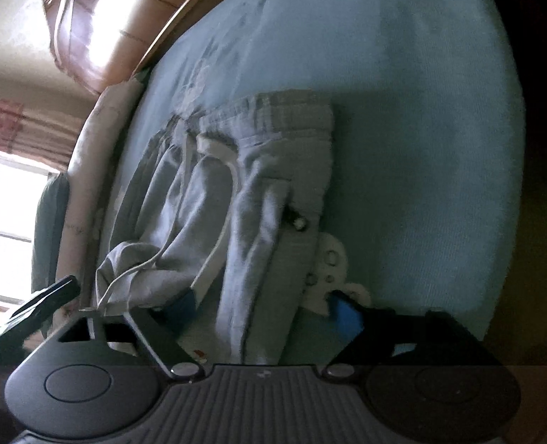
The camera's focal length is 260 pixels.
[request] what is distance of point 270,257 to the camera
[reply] 6.3 in.
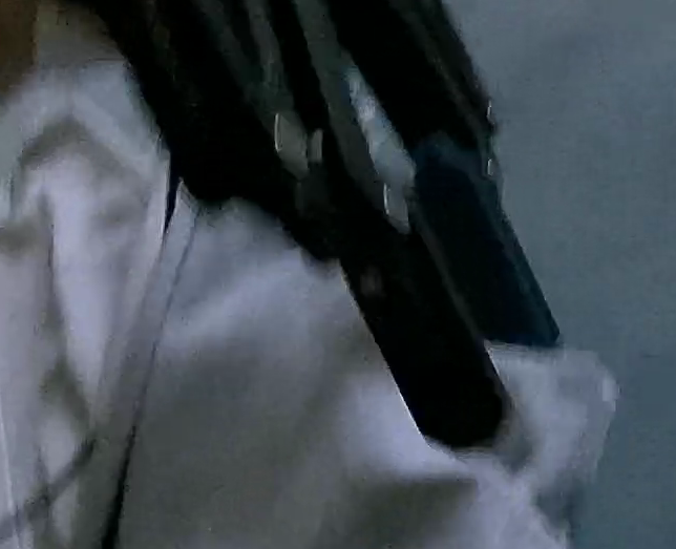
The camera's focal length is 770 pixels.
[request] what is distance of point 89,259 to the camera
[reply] 17.5 in.
